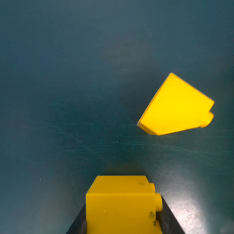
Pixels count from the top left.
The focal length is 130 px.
[INFO] the yellow sloped brick at <175, 105> aperture needed: 2.9 cm
